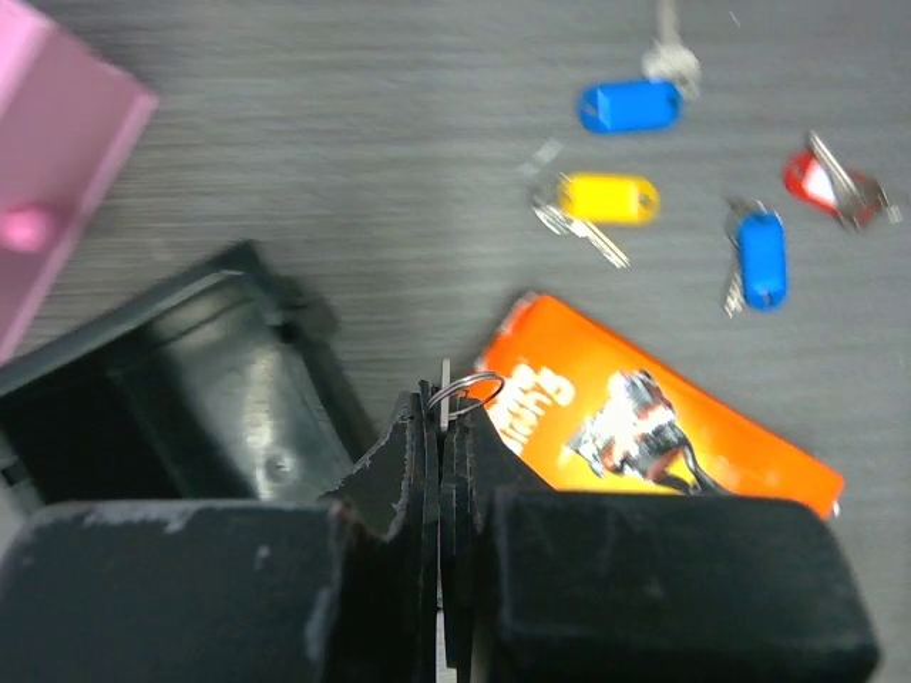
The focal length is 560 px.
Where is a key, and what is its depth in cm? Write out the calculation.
Pixel: (634, 106)
Endpoints: (578, 110), (682, 103)
Span in pixels = sqrt((682 - 578)**2 + (110 - 103)**2) = 104 px
Real span ~ 4.9 cm
Depth = focal length * real span / span in pixels = 560 * 4.9 / 104 = 26.4 cm
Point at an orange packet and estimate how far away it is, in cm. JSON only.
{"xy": [595, 413], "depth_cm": 25.7}
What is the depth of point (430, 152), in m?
0.26
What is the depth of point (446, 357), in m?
0.27
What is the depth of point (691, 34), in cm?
26.2
